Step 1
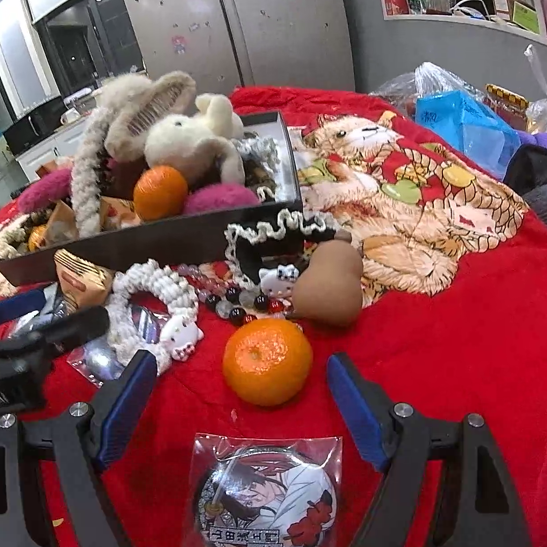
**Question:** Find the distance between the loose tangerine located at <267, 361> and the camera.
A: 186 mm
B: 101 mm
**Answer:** B

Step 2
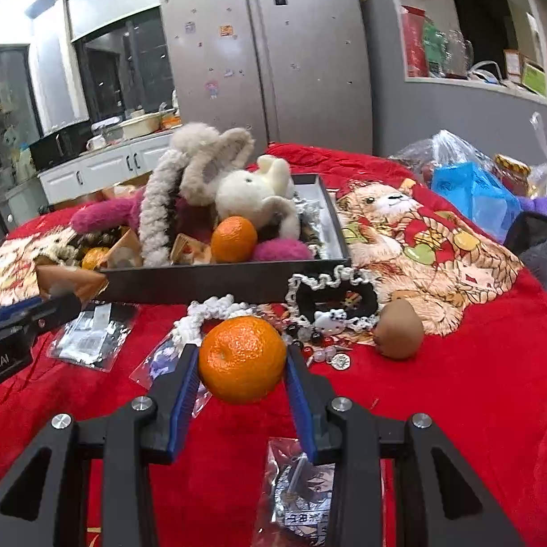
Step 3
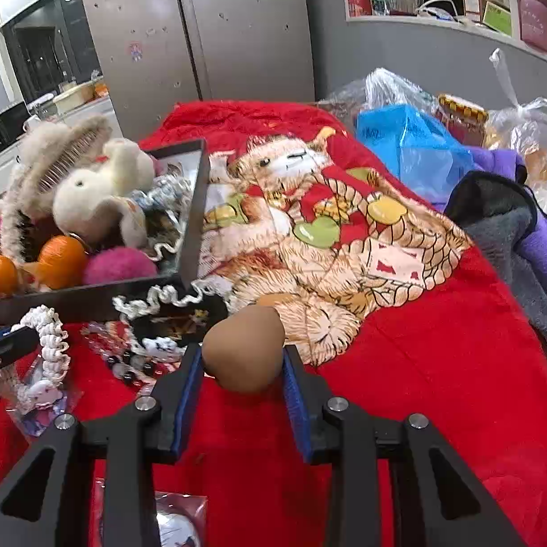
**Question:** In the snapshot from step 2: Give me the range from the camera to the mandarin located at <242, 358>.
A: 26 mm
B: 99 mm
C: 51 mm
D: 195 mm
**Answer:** B

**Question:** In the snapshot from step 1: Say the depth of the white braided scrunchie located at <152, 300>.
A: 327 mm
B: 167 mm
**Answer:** B

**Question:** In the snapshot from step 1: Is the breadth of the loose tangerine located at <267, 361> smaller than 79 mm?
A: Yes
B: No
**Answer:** A

